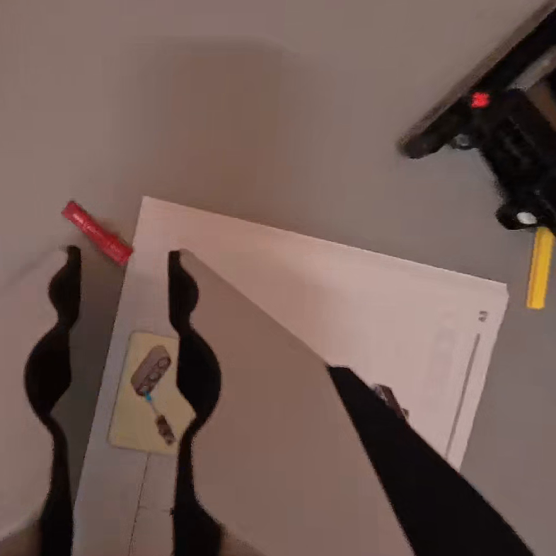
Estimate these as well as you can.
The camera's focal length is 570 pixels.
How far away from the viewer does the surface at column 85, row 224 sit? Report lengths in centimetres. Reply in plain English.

The surface at column 85, row 224 sits 16.1 centimetres from the camera.

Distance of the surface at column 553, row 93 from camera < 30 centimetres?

Yes

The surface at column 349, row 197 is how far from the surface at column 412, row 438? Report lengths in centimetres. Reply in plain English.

The vector from the surface at column 412, row 438 to the surface at column 349, row 197 has a length of 11.8 centimetres.

